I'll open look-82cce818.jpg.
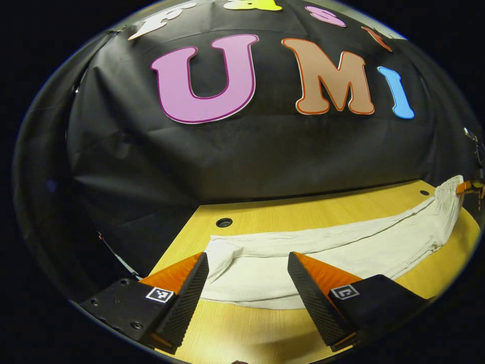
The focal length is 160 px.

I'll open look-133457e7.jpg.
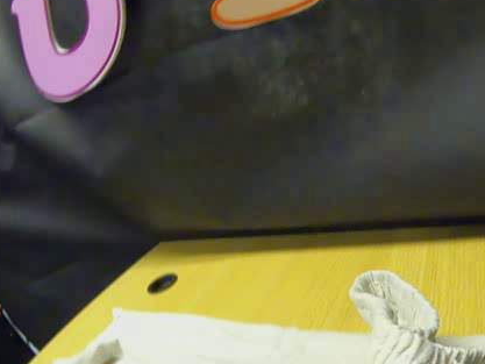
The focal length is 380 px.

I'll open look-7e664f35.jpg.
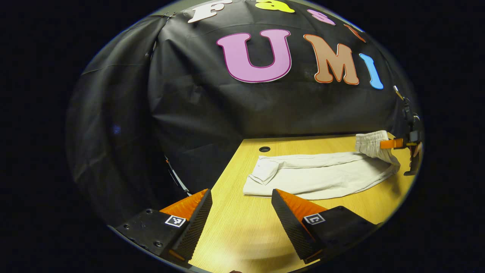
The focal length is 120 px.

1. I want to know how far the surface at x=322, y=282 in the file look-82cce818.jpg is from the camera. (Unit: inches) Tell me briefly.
Looks like 3.1 inches.
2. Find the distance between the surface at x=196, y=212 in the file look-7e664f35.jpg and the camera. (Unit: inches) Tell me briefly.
That's 3.2 inches.
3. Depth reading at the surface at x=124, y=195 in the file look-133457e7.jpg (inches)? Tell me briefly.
It's roughly 21.2 inches from the lens.
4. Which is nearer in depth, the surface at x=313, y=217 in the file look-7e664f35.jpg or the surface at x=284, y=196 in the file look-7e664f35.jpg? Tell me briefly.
The surface at x=313, y=217 in the file look-7e664f35.jpg is closest.
